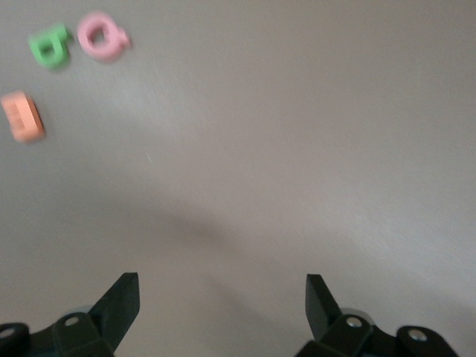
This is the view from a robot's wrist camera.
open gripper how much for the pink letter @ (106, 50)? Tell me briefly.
From the image, the width of the pink letter @ (106, 50) is estimated at 4.3 centimeters.
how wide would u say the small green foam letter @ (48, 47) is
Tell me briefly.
The width of the small green foam letter @ (48, 47) is 2.8 centimeters.
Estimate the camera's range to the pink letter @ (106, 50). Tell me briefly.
The pink letter @ (106, 50) has a depth from the camera of 23.0 centimeters.
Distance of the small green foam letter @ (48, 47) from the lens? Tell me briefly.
Looking through the camera, the small green foam letter @ (48, 47) is about 23.4 centimeters away.
